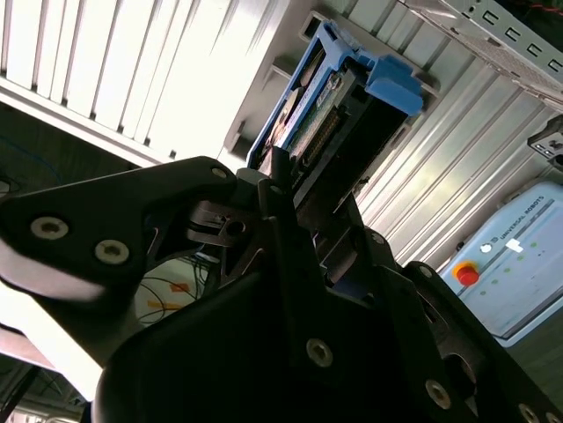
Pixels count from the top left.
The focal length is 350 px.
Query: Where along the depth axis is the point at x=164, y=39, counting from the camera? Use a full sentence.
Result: The estimated depth of the point at x=164, y=39 from the camera is 42.4 cm.
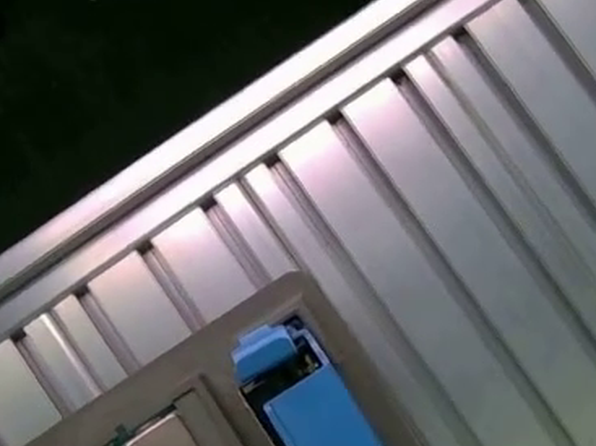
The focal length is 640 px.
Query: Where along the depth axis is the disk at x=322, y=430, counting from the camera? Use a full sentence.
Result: The estimated depth of the disk at x=322, y=430 from the camera is 16.4 cm.
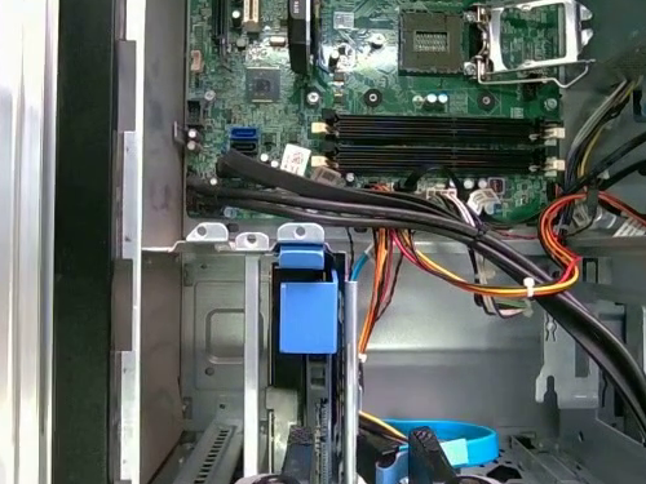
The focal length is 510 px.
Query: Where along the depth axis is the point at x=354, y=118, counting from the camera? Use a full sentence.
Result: The estimated depth of the point at x=354, y=118 from the camera is 32.6 cm.
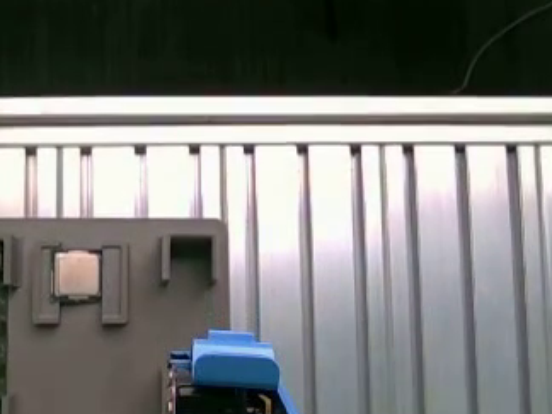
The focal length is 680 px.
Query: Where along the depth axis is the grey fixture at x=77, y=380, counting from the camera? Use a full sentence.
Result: The estimated depth of the grey fixture at x=77, y=380 from the camera is 44.4 cm.
